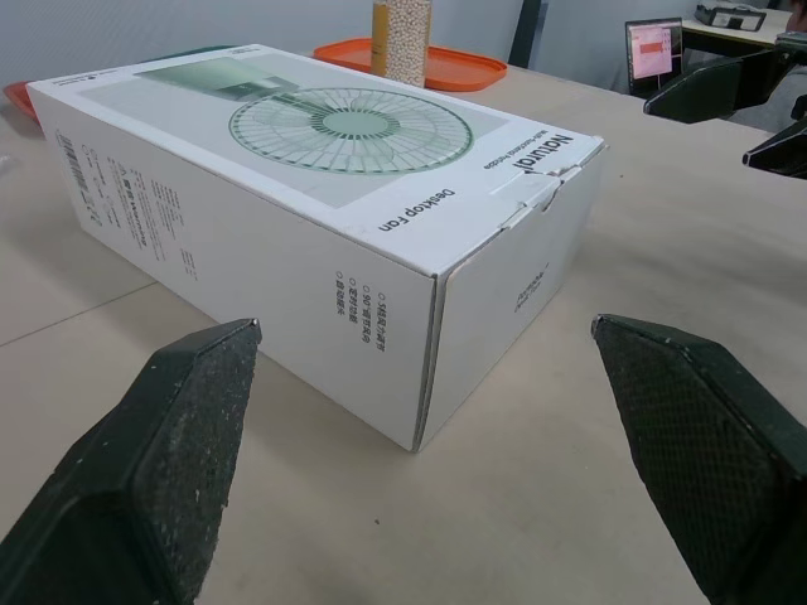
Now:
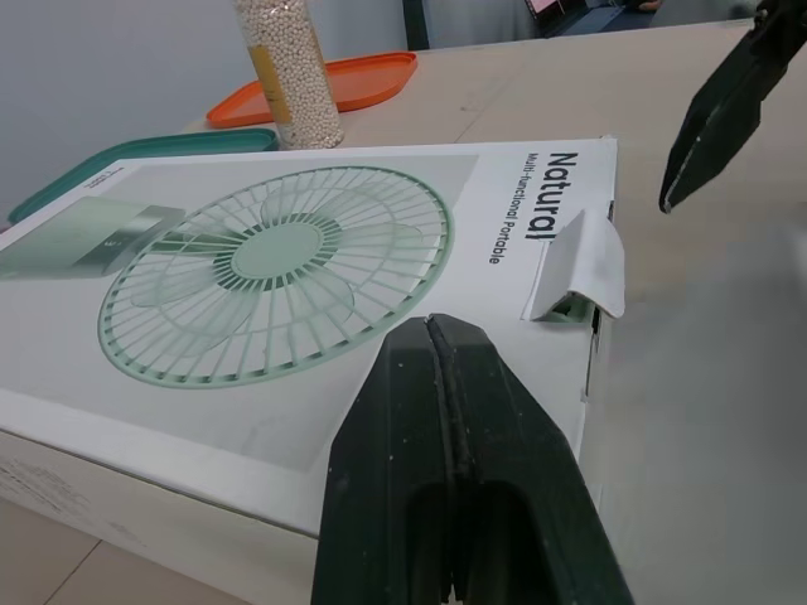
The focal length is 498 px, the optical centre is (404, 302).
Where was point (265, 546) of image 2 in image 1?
[295, 252]
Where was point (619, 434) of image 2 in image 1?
[530, 338]
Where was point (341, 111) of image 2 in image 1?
[426, 86]
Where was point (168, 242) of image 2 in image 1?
[283, 98]
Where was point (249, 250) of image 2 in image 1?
[336, 117]
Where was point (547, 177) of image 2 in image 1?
[546, 143]
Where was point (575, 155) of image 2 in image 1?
[571, 139]
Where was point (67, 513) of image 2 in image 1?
[150, 245]
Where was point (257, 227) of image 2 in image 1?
[346, 109]
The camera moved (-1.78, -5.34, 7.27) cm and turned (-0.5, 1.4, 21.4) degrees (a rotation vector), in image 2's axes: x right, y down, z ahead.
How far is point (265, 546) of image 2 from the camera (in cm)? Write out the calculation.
Match in image 1: (295, 252)
Lens distortion: small
Without the rotation = (295, 252) rotated by (0.5, -1.4, -21.4) degrees = (271, 293)
Shift in y = 293 − 546 = -253 px
Pixels from centre = 293 − 302 = -9 px
Depth = (focal length × move down − pixels from centre × move ahead) ÷ shift = (498 × (-5.34) − (-9) × 7.27) ÷ (-253) = (-2659.32 − (-65.43)) ÷ (-253) = -2593.89 ÷ (-253) = 10.3 cm
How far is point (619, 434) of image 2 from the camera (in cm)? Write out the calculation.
Match in image 1: (530, 338)
Lens distortion: small
Without the rotation = (530, 338) rotated by (0.5, -1.4, -21.4) degrees = (521, 288)
Shift in y = 288 − 434 = -146 px
Pixels from centre = 288 − 302 = -14 px
Depth = (focal length × move down − pixels from centre × move ahead) ÷ shift = (498 × (-5.34) − (-14) × 7.27) ÷ (-146) = (-2659.32 − (-101.78)) ÷ (-146) = -2557.54 ÷ (-146) = 17.5 cm
